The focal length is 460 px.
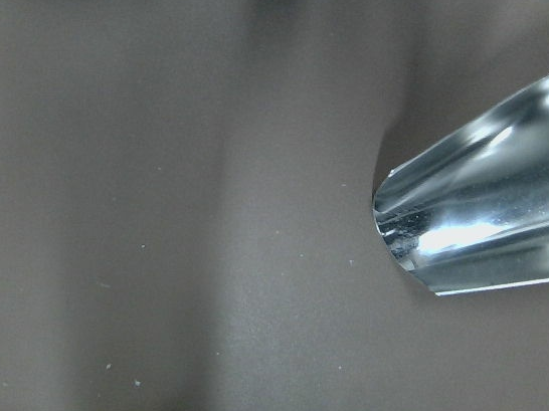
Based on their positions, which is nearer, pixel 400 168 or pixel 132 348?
pixel 400 168

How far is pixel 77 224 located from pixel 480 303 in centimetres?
22.8

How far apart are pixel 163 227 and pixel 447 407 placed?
19.5 centimetres

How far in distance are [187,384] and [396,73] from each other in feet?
0.691

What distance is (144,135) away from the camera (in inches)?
9.69

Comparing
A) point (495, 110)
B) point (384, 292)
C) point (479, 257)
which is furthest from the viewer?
point (384, 292)

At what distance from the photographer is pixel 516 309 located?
26.4cm

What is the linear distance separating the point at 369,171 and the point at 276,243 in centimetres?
6.4

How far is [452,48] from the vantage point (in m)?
0.236

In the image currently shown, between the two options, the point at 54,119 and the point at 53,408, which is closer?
the point at 54,119

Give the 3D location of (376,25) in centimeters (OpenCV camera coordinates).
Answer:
(5.1, -9.1, 23.4)

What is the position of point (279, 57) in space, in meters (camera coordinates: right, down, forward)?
(0.002, -0.076, 0.238)

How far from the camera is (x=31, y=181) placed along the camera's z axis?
0.252 m

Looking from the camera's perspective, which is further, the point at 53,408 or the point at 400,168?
the point at 53,408

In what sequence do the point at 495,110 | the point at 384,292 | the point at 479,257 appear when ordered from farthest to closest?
the point at 384,292, the point at 479,257, the point at 495,110

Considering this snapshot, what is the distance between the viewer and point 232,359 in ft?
0.892

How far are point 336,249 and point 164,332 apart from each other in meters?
0.110

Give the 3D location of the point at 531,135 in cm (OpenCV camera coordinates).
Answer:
(12.1, -3.3, 22.3)

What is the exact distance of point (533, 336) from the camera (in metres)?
0.268

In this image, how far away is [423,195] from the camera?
0.236m

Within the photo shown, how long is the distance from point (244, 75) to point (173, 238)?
0.318ft

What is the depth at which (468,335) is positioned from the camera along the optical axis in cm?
26.8

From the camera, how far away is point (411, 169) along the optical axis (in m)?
0.232
